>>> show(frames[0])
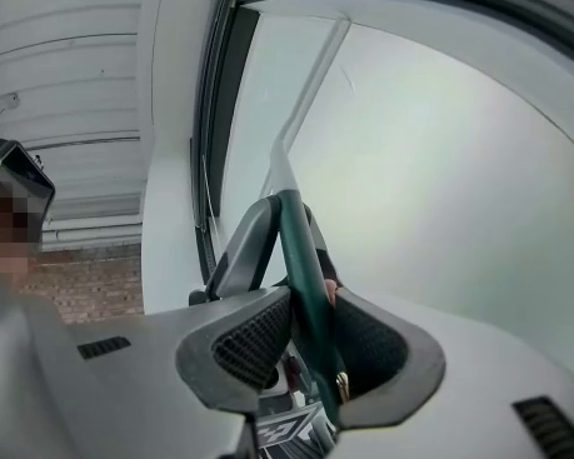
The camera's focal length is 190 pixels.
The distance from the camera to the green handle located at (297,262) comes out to 10.8 cm.
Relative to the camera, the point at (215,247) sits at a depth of 79.3 cm.
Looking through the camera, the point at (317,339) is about 9.5 cm away.
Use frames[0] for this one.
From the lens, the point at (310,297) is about 10.2 cm away.
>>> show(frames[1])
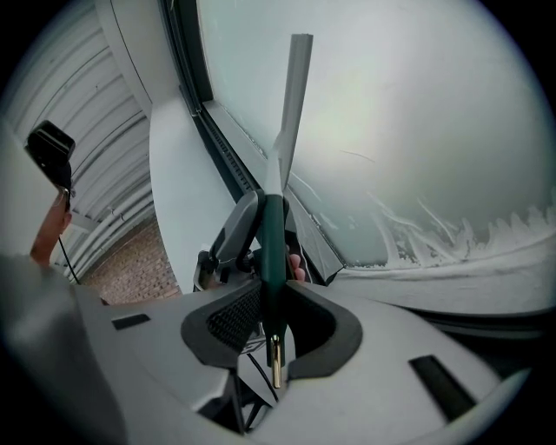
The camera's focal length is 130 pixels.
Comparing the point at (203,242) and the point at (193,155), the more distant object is the point at (193,155).
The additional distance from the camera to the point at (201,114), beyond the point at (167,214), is 6.9 cm.
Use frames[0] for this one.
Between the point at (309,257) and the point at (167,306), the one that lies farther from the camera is the point at (167,306).
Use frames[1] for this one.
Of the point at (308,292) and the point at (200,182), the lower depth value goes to the point at (308,292).
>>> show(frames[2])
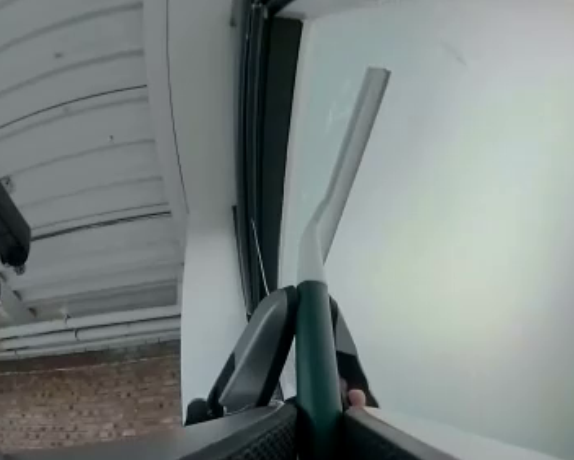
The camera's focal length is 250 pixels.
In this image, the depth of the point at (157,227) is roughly 172.3 cm.
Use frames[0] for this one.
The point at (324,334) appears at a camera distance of 9.6 cm.
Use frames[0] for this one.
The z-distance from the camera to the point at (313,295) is 10.2 cm.
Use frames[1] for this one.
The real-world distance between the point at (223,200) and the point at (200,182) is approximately 11.1 cm.
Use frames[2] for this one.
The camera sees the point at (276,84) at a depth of 45.2 cm.
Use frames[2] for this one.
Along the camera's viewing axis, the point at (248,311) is 80.2 cm out.
